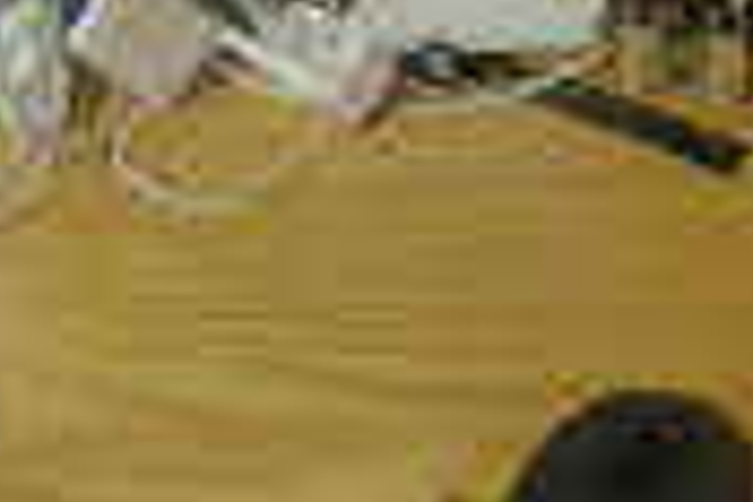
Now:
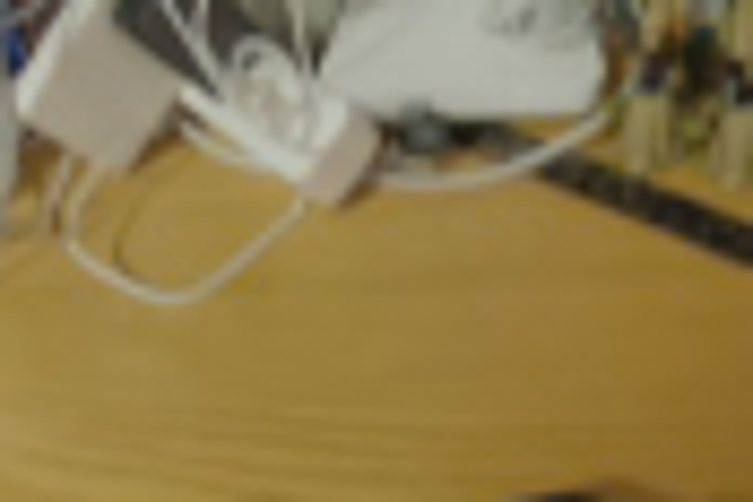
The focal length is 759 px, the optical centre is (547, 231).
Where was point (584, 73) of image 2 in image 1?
[586, 11]
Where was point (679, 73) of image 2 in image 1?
[672, 9]
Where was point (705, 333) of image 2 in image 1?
[684, 231]
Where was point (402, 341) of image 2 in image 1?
[410, 237]
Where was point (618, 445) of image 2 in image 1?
[597, 323]
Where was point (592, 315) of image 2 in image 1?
[582, 215]
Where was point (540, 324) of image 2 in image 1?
[534, 222]
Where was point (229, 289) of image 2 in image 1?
[259, 198]
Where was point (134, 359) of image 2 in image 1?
[170, 258]
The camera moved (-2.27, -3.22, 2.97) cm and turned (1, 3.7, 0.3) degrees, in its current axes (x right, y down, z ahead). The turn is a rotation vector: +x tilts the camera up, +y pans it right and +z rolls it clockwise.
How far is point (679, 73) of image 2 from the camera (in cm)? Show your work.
In image 1: (672, 9)
Lens distortion: too large to triangulate
Estimated depth ≈ 32.6 cm
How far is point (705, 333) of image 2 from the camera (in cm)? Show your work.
In image 1: (684, 231)
Lens distortion: small
Corrected for the turn = (684, 231) rotated by (-1, -3.7, -0.3) degrees = (634, 244)
Shift in y = 244 − 333 = -89 px
Pixels from centre = 244 − 231 = 13 px
Depth = (focal length × move down − pixels from centre × move ahead) / shift = (759 × (-3.22) − 13 × 2.97) / (-89) = (-2443.98 − 38.61) / (-89) = -2482.59 / (-89) = 27.9 cm
